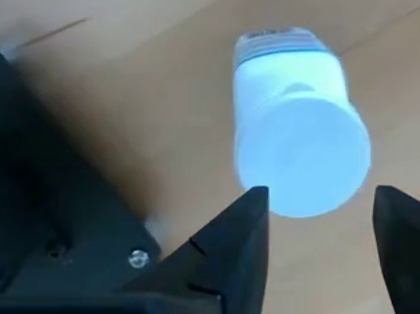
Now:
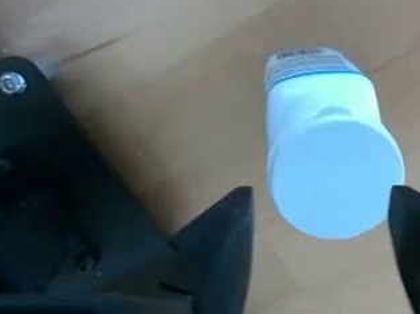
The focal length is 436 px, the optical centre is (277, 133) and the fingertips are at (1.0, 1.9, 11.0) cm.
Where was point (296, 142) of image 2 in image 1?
[262, 121]
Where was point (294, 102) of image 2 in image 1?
[260, 81]
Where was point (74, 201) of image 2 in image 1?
[41, 187]
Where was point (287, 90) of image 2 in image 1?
[254, 69]
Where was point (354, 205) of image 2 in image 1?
[324, 183]
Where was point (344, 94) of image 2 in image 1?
[310, 73]
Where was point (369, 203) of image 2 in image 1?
[338, 181]
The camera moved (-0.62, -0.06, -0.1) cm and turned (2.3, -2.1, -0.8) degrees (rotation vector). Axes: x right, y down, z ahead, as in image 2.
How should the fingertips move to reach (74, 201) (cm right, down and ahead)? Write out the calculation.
Same point in image 1: (41, 187)
Lens distortion: small
Without the rotation = (41, 187) rotated by (-2.3, 2.1, 0.8) degrees = (59, 201)
Disparity in x = 59 - 74 = -15 px
Pixels from centre = 59 - 277 = -218 px
Depth = (focal length * move right - pixels from centre * move ahead) / disparity = (436 * (-0.62) - (-218) * (-0.1)) / (-15) = (-270.32 - 21.8) / (-15) = -292.12 / (-15) = 19.5 cm
Right of the camera = (x - centre x) * depth / focal length = (74 - 277) * 19.5 / 436 = -9.1 cm
Down from the camera = (y - centre y) * depth / focal length = (201 - 133) * 19.5 / 436 = 3.0 cm
Offset = (right, down, depth) - fingertips = (-9.1, 3.0, 19.5) - (1.0, 1.9, 11.0) = (-10.1, 1.1, 8.5) cm
Between the fingers? no
